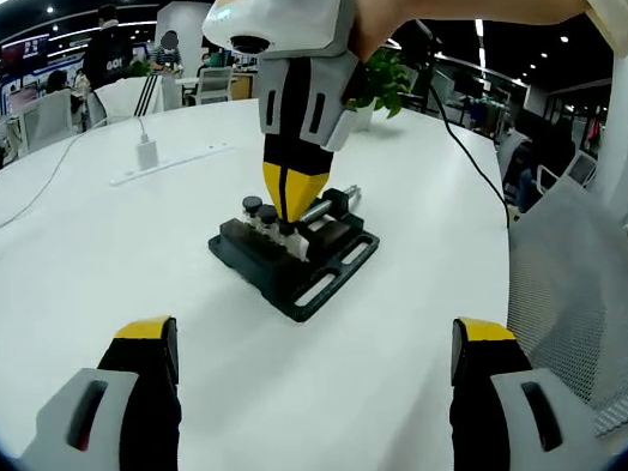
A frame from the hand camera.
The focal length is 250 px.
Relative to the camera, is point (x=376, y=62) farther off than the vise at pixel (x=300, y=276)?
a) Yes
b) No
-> a
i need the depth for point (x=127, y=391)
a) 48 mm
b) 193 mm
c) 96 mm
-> a
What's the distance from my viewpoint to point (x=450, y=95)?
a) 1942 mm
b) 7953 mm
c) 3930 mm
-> c
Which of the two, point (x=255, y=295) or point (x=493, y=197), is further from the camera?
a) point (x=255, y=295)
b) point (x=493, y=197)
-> b
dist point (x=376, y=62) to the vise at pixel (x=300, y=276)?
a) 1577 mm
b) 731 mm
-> b
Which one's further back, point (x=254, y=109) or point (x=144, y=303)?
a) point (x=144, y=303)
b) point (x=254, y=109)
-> b
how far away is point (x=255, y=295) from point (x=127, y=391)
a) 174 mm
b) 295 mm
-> a
